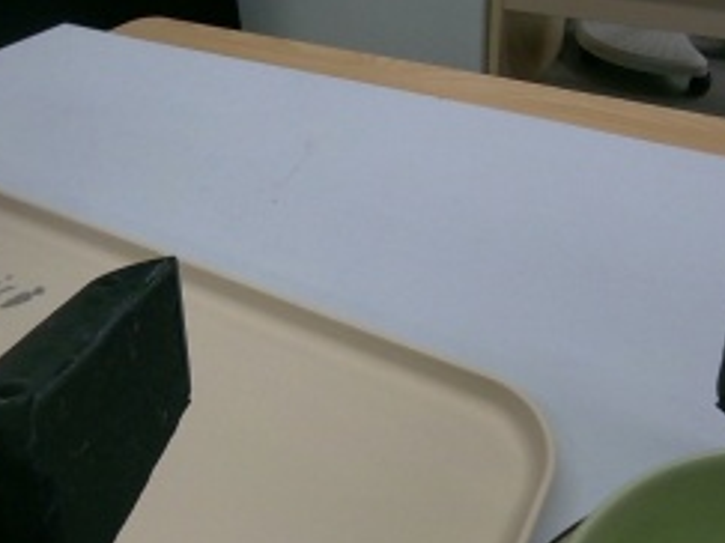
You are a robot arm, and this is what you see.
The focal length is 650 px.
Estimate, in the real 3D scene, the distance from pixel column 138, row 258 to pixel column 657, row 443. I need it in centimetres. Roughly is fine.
24
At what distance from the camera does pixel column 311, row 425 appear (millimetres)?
242
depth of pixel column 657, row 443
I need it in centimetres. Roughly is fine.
23
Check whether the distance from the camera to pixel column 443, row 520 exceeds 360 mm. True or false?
false
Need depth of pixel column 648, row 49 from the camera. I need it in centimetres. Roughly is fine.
162
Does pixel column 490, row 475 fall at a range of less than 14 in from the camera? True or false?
true
